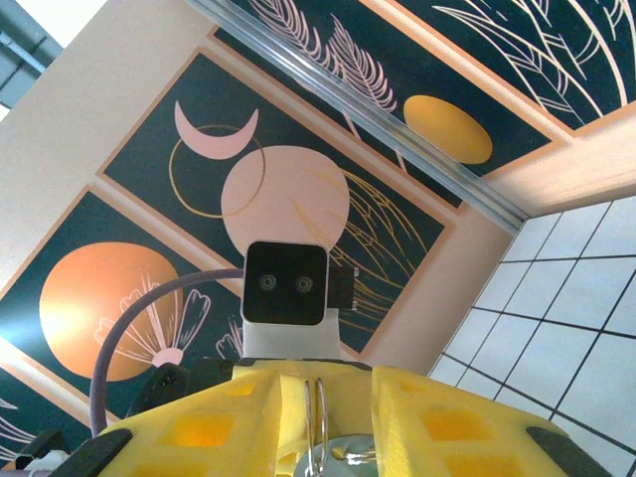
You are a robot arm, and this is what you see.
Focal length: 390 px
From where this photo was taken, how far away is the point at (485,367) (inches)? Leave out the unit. 22.3
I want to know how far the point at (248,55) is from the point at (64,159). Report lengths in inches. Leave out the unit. 16.2
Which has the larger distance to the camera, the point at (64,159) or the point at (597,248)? point at (64,159)
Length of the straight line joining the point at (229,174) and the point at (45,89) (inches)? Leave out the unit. 15.3
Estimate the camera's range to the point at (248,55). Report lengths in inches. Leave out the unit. 31.0
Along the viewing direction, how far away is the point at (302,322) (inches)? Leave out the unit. 7.5
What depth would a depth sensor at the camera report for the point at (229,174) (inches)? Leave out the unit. 30.3
